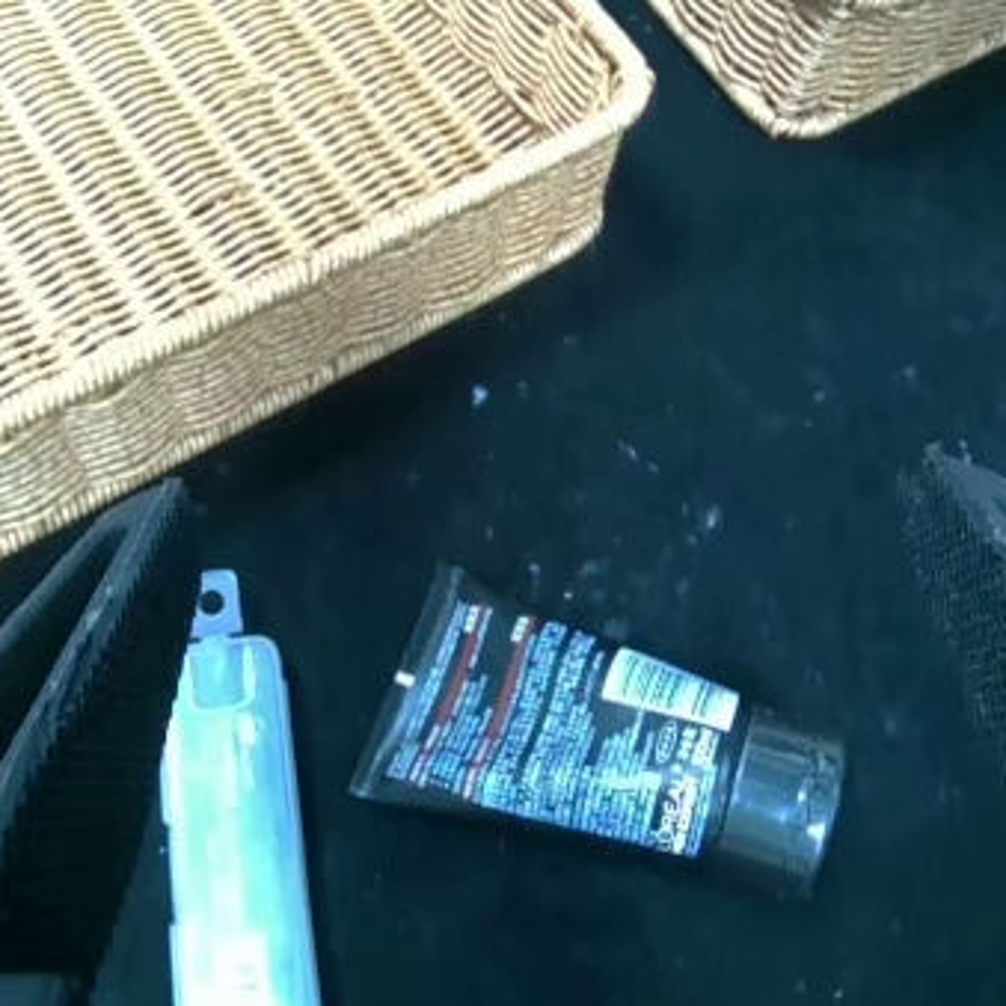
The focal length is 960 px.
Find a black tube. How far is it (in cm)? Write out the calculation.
Location: (541, 728)
Endpoints: (395, 677), (823, 852)
Span in the image = √((823 − 395)² + (852 − 677)²) = 462 px
Real span ≈ 12.8 cm
Depth = focal length × real span ÷ span in the image = 960 × 12.8 ÷ 462 = 26.6 cm
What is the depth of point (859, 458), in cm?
34.2
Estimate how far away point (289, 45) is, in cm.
37.6
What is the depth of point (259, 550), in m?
0.306
